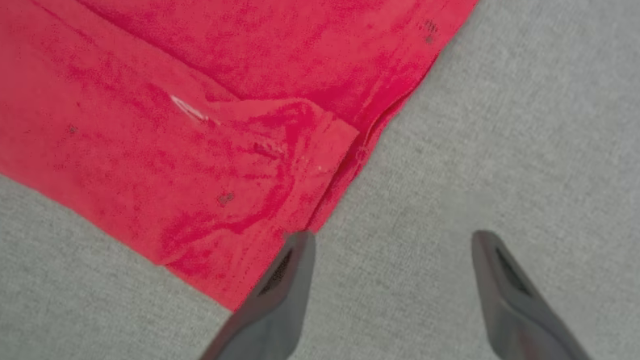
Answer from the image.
The z-distance from the camera to the spot at pixel [209, 136] is 20.0 centimetres.
Weighing the spot at pixel [487, 112] against the spot at pixel [298, 254] for camera distance, the nearer is the spot at pixel [298, 254].
The distance between the lens and the spot at pixel [557, 263] is 19.8 centimetres.
